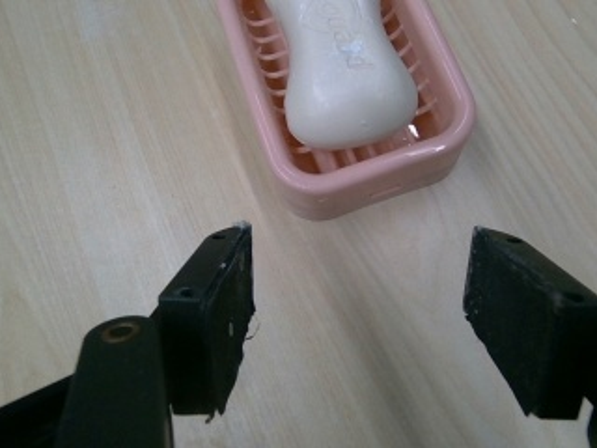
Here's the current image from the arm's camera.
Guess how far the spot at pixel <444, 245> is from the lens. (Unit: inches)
6.9 inches.
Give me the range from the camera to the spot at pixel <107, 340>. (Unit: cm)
6.6 centimetres.
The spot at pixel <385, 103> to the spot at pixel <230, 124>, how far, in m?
Close to 0.084 metres.
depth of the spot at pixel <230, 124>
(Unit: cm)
Roughly 19.9 centimetres from the viewpoint.
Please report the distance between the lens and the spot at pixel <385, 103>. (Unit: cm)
It's roughly 14.5 centimetres from the lens.
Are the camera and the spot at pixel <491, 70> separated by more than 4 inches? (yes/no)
Yes.
